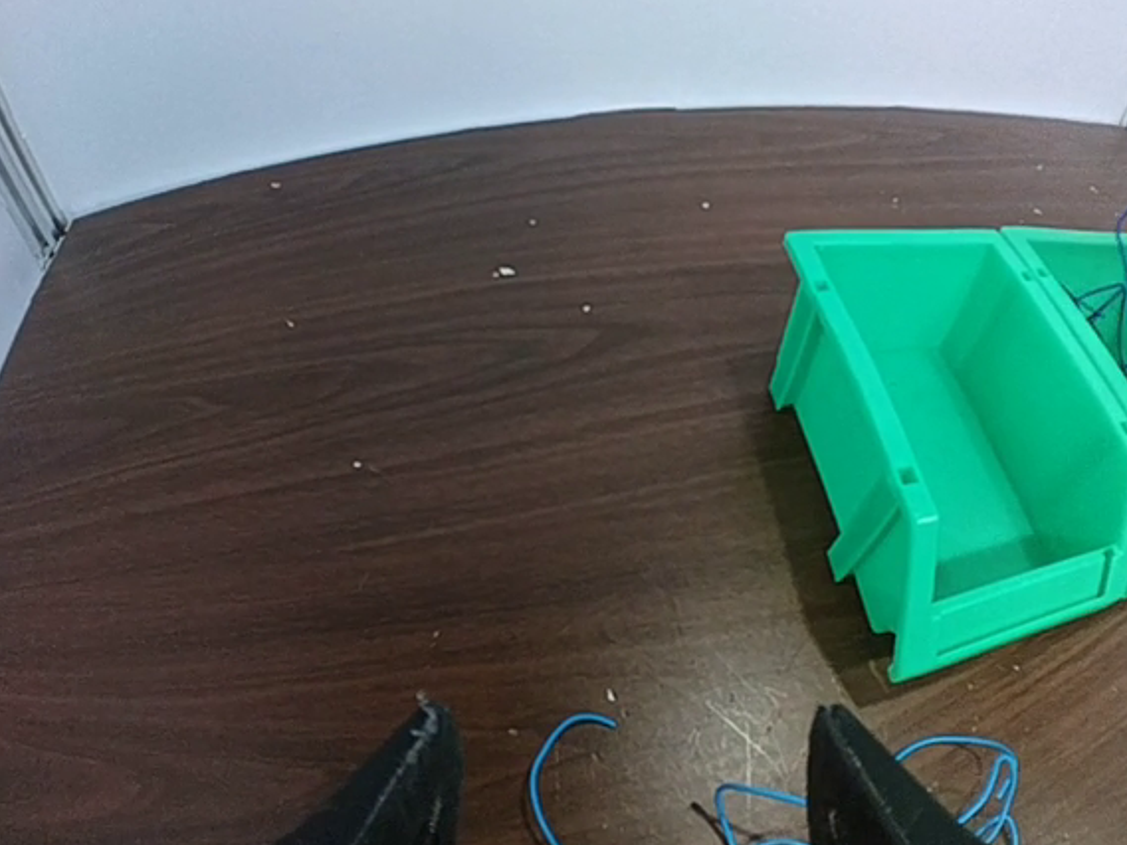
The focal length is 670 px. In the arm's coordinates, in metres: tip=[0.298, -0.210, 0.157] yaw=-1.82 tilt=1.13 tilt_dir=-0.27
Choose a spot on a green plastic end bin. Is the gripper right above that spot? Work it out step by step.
Green plastic end bin: at (981, 466)
Where the gripper would land: (612, 812)
Offset right in the image ≈ 0.178 m
Offset up in the image ≈ 0.147 m
Image right, in the arm's axes = (cos(yaw), sin(yaw)) = (cos(-1.82), sin(-1.82)) = (-0.247, -0.969)
Image up, in the arm's axes = (-sin(yaw), cos(yaw)) = (0.969, -0.247)
Move = offset right × image right + offset up × image up = 0.178 × (-0.247, -0.969) + 0.147 × (0.969, -0.247) = (0.098, -0.209) m
Target = tip + move = (0.298, -0.210) + (0.098, -0.209) = (0.396, -0.419) m
Length of the move = √(0.098² + (-0.209)²) = 0.231 m
Lined up (within 0.02 m)? 0.231 ≥ 0.02, so no
